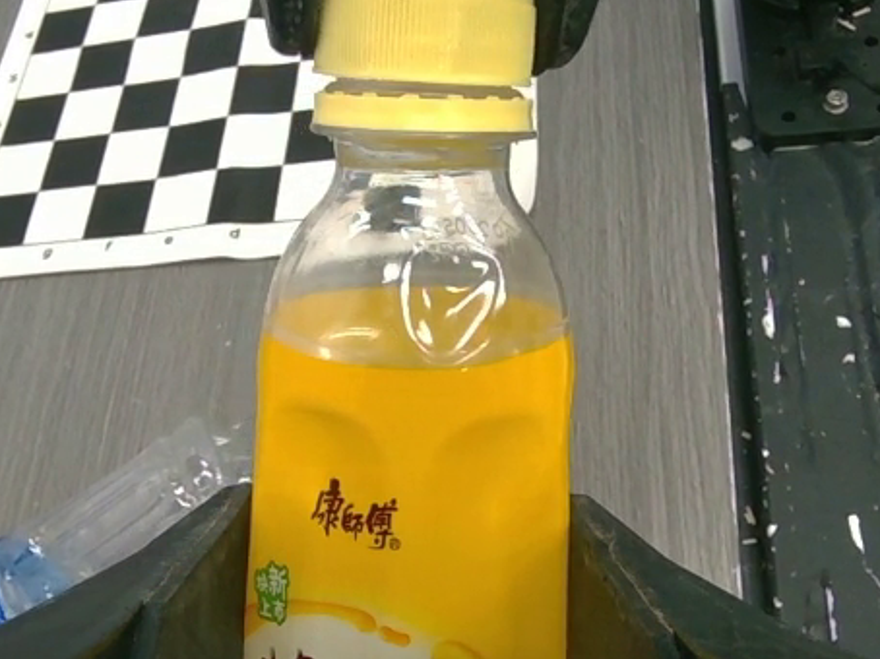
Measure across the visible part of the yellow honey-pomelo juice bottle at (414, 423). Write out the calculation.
Actual size: about 4.5 cm
Opposite edges: (256, 423), (568, 423)
Size in the image = 568 - 256 = 312 px
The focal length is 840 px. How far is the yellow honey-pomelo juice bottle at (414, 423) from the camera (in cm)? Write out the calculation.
Depth = focal length * actual size / size in the image = 840 * 4.5 / 312 = 12.1 cm
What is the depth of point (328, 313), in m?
0.113
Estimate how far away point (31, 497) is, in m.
0.393
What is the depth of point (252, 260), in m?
0.423
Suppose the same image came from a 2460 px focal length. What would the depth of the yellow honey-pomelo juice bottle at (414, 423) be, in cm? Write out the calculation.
Depth = focal length * actual size / size in the image = 2460 * 4.5 / 312 = 35.5 cm
